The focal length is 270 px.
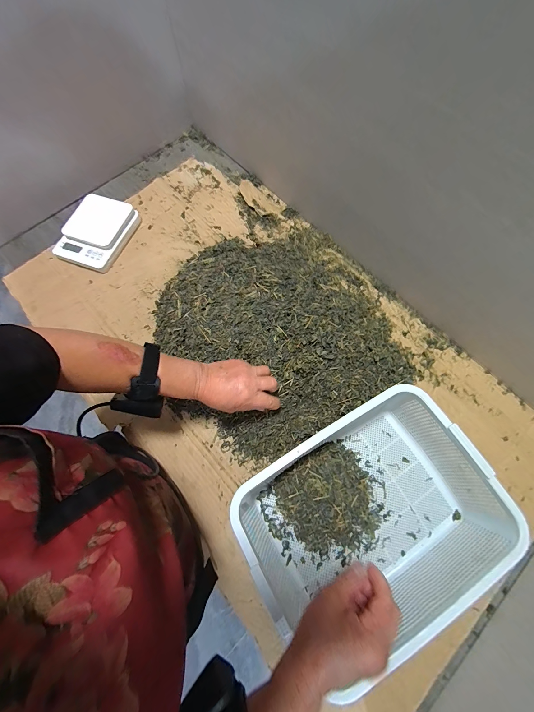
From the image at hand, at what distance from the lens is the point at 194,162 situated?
0.727 m

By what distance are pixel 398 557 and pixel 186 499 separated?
0.364 m

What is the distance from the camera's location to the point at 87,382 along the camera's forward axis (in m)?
0.333

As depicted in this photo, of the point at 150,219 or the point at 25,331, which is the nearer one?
the point at 25,331

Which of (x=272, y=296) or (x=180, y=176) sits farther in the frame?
(x=180, y=176)

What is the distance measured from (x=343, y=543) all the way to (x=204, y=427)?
30.5cm

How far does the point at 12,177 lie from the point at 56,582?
0.877 metres

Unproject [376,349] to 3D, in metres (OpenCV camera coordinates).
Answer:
(0.213, -0.013, 0.531)

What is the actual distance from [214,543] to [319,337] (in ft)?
1.281

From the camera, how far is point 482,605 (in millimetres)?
432

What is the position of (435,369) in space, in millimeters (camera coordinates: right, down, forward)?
(336, 27, 544)

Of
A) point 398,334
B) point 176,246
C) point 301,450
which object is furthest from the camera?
point 176,246

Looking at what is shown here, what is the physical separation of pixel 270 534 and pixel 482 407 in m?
0.454

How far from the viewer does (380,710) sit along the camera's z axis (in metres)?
0.399

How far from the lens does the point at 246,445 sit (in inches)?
19.30

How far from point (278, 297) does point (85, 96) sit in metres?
0.519

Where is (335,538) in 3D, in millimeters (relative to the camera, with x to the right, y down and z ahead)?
(111, 294, 442)

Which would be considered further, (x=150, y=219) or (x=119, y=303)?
(x=150, y=219)

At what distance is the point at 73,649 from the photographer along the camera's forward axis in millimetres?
172

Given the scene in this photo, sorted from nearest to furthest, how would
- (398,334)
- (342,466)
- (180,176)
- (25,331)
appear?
1. (25,331)
2. (342,466)
3. (398,334)
4. (180,176)

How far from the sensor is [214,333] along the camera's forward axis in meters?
0.475

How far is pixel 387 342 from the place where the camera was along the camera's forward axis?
21.81 inches

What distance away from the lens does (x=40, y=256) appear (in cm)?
62.7
